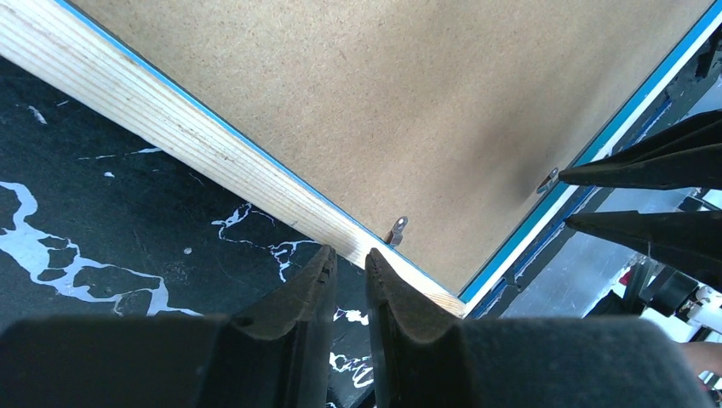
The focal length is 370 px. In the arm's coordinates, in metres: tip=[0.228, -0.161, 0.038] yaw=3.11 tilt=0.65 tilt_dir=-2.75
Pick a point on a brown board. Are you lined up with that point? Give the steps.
Brown board: pixel (422, 102)
Spot straight below the gripper: (343, 246)
Error right in the picture: about 0.045 m
Error up in the picture: about 0.048 m
Picture right, in the arm's axes = (cos(yaw), sin(yaw)) = (cos(3.11), sin(3.11)) = (-1.000, 0.032)
Picture up, in the arm's axes = (-sin(yaw), cos(yaw)) = (-0.032, -1.000)
Move = error right * picture right + error up * picture up = 0.045 * (-1.000, 0.032) + 0.048 * (-0.032, -1.000) = (-0.047, -0.047) m
Target = tip + move = (0.228, -0.161) + (-0.047, -0.047) = (0.181, -0.208) m
Length of the move = sqrt((-0.047)^2 + (-0.047)^2) = 0.066 m
Lined up (within 0.02 m)? 0.066 >= 0.02, so no
